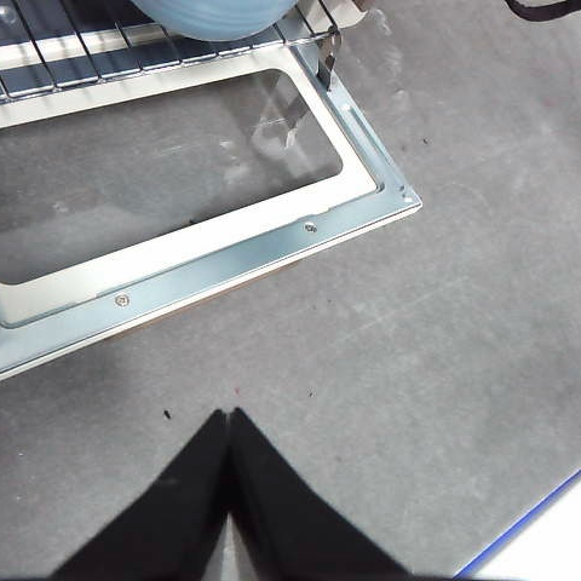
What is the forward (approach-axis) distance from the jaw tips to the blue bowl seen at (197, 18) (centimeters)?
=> approximately 21cm
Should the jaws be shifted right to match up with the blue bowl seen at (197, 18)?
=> nope
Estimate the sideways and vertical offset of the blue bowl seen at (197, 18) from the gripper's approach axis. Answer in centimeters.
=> left 2cm, up 10cm
